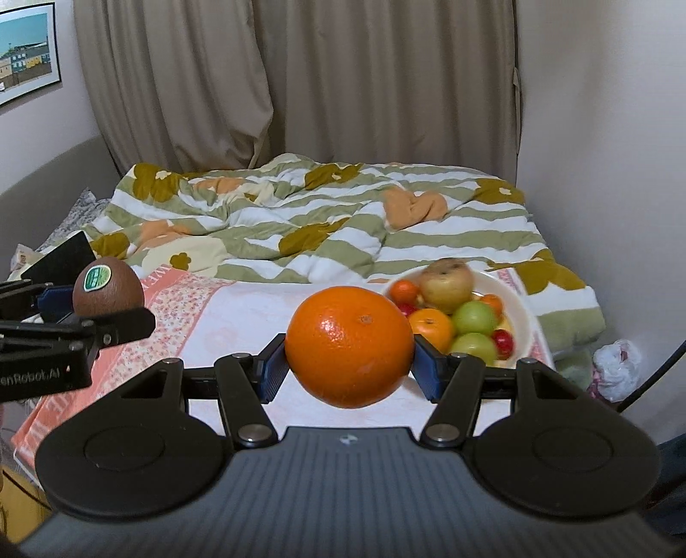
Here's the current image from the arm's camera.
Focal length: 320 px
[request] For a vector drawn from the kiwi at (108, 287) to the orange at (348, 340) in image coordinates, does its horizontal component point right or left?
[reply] Right
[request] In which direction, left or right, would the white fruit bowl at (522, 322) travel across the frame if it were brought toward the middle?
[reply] Left
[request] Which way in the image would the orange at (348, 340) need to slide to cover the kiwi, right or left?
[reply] Left
